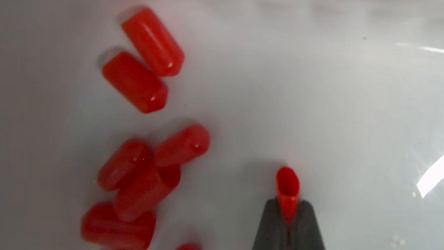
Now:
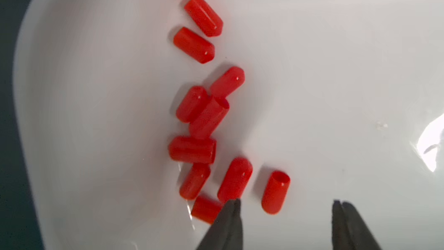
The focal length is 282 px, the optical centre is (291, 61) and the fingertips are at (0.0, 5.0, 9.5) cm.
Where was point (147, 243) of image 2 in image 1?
out of view
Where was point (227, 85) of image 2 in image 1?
[181, 149]
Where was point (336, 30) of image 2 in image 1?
[363, 100]
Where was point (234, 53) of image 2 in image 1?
[200, 102]
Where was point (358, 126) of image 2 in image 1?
[367, 237]
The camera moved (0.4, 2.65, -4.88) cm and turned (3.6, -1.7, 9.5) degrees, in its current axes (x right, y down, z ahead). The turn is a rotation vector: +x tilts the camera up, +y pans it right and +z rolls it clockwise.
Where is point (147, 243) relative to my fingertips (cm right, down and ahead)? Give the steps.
In image 1: out of view, so can't triangulate
Depth ≈ 13.2 cm
Right of the camera ≈ -6.7 cm
Down from the camera ≈ 8.0 cm
From the fingertips = (right, down, depth) − fingertips = (-6.7, 8.0, 13.2) − (0.0, 5.0, 9.5) = (-6.7, 3.0, 3.7) cm
If I closed now, would that point be between the fingertips? no
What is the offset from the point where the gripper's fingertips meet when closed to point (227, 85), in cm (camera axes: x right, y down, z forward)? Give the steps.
In image 1: (181, 149)
Lens distortion: small
Corrected for the turn = (181, 149) rotated by (-3.6, 1.7, -9.5) degrees = (206, 184)
Parallax in y = 184 − 85 = 99 px
Pixels from centre = 184 − 61 = 123 px
Depth = (focal length × move down − pixels from centre × move ahead) ÷ parallax = (282 × 2.65 − 123 × (-4.88)) ÷ 99 = (747.3 − (-600.24)) ÷ 99 = 1347.54 ÷ 99 = 13.6 cm
Right of the camera = (x − centre x) × depth ÷ focal length = (227 − 291) × 13.6 ÷ 282 = -3.1 cm
Down from the camera = (y − centre y) × depth ÷ focal length = (85 − 61) × 13.6 ÷ 282 = 1.2 cm
From the fingertips = (right, down, depth) − fingertips = (-3.1, 1.2, 13.6) − (0.0, 5.0, 9.5) = (-3.1, -3.8, 4.1) cm
If I closed now, would that point be between the fingertips? no
